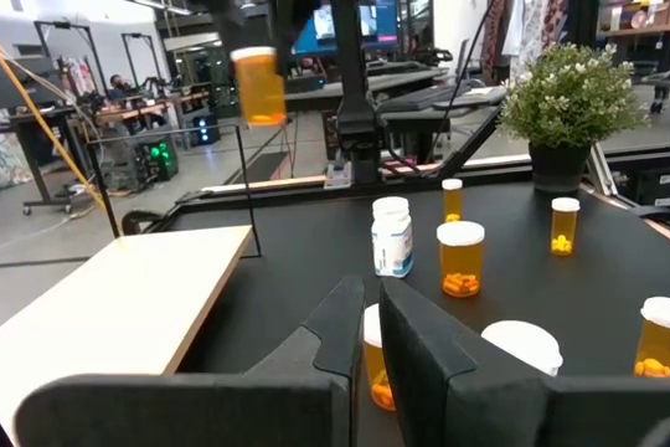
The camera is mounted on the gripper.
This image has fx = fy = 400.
Q: From the wrist camera's view, if the gripper slides right, is it moving away from or toward the round white cap near (x=665, y=311)?
A) away from B) toward
A: B
Q: After mirroring the image top-to-bottom, which would appear higher, the white bottle near (x=392, y=230) or the round white cap near (x=665, y=311)?
A) the white bottle B) the round white cap
A: B
Q: In an image editor, if I drag the round white cap near (x=665, y=311) horizontally until it overlaps the gripper, which direction, left or right, do I drag?
A) left B) right
A: A
